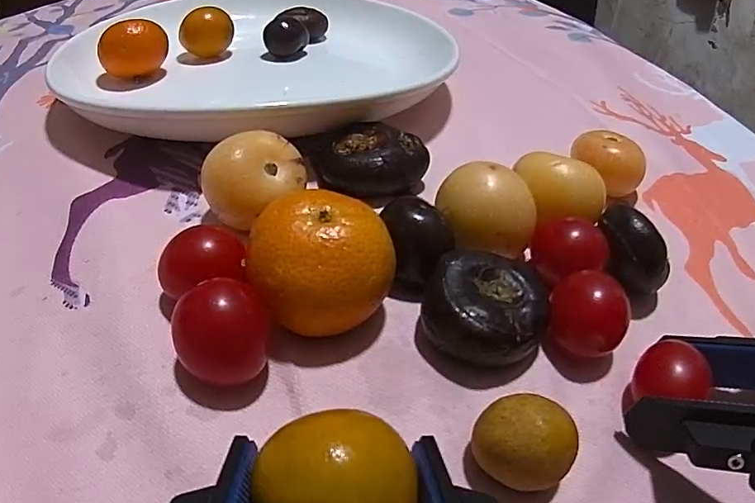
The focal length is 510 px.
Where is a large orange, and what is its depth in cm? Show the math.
Pixel: (319, 250)
Edge pixels: (247, 263), (394, 263)
Size in the image = 394 − 247 = 147 px
Real size ≈ 4.3 cm
Depth = focal length × real size ÷ size in the image = 510 × 4.3 ÷ 147 = 14.9 cm
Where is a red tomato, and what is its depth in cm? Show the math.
Pixel: (222, 321)
Edge pixels: (220, 277), (220, 385)
Size in the image = 385 − 277 = 108 px
Real size ≈ 3.0 cm
Depth = focal length × real size ÷ size in the image = 510 × 3.0 ÷ 108 = 14.2 cm
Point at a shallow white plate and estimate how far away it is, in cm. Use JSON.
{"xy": [378, 60], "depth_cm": 31.6}
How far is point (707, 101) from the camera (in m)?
0.36
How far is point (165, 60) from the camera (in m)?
0.31
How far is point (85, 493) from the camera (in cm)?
12.3
